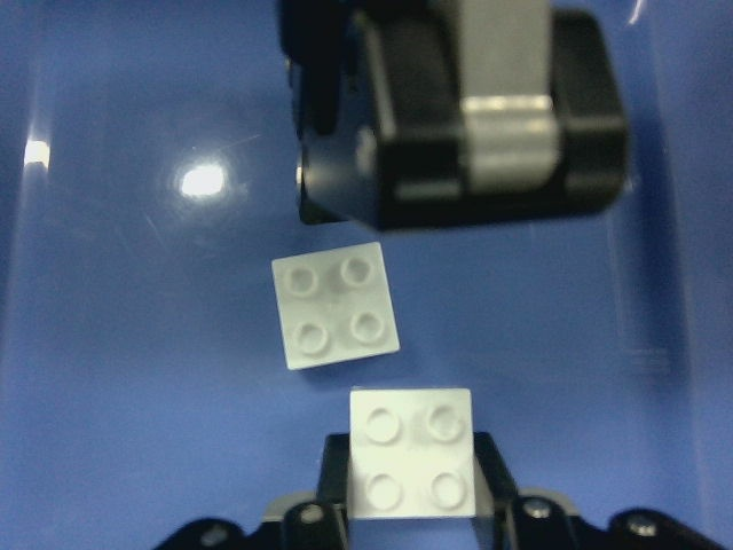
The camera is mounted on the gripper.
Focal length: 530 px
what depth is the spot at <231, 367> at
roughly 168 millimetres

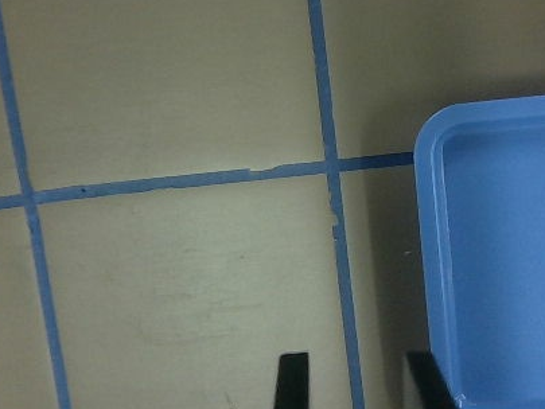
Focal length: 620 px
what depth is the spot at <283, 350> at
roughly 512 millimetres

